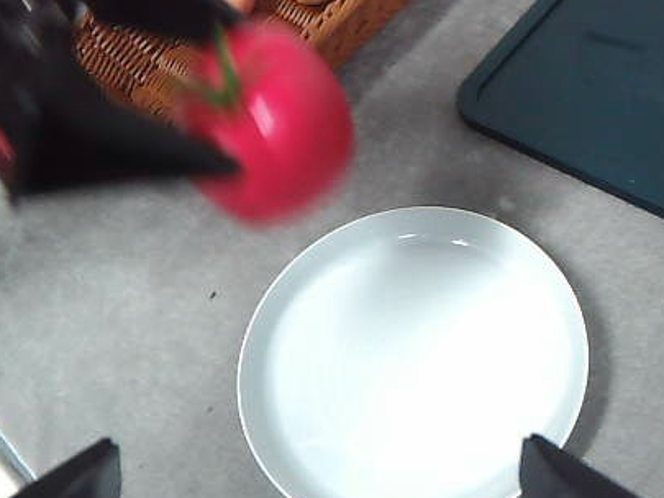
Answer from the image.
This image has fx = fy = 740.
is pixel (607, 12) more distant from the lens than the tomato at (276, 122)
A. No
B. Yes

B

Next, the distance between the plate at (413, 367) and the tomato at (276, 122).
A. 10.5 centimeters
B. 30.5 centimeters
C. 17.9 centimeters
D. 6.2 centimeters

C

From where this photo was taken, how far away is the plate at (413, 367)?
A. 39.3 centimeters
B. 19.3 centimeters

A

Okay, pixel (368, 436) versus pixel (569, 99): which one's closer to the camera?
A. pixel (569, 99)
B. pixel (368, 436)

B

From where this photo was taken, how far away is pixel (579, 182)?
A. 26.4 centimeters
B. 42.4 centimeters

B

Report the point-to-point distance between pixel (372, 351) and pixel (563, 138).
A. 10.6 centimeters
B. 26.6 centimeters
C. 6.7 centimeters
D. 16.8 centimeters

D

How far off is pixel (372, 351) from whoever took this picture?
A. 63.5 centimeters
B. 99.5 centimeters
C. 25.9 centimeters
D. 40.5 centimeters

D

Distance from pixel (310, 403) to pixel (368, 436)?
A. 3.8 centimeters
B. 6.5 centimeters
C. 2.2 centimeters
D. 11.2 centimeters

A

